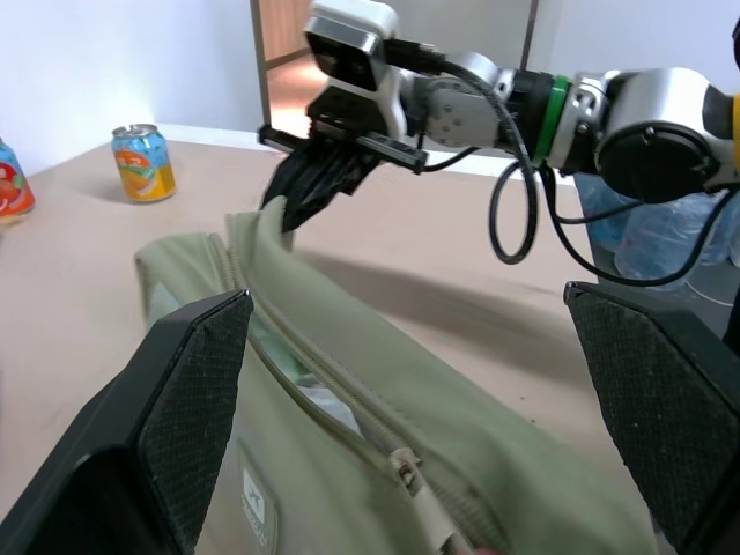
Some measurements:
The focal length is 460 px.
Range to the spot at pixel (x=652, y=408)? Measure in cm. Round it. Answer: About 7 cm.
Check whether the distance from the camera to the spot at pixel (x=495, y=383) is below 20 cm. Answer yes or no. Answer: No.
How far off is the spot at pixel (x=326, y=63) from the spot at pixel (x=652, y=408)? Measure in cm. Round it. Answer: It comes to 24 cm.
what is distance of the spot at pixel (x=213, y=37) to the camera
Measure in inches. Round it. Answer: It's about 38 in away.
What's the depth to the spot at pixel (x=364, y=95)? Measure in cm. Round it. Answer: Roughly 27 cm from the viewpoint.
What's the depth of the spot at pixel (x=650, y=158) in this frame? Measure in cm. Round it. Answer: The depth is 27 cm.
